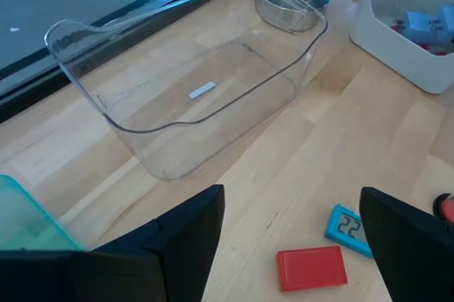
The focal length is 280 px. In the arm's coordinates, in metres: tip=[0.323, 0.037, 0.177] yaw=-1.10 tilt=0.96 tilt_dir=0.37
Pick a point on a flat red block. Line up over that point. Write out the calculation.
Flat red block: pixel (312, 269)
Where the gripper would land: (247, 281)
Offset right in the picture ≈ 0.059 m
Offset up in the picture ≈ 0.009 m
Picture right, in the arm's axes = (cos(yaw), sin(yaw)) = (cos(-1.10), sin(-1.10)) = (0.454, -0.891)
Picture up, in the arm's axes = (-sin(yaw), cos(yaw)) = (0.891, 0.454)
Move = offset right × picture right + offset up × picture up = 0.059 × (0.454, -0.891) + 0.009 × (0.891, 0.454) = (0.035, -0.048) m
New position = tip + move = (0.323, 0.037) + (0.035, -0.048) = (0.358, -0.011) m
Distance to move = √(0.035² + (-0.048)²) = 0.059 m
Lined up to begin with (within 0.02 m)? 0.059 ≥ 0.02, so no
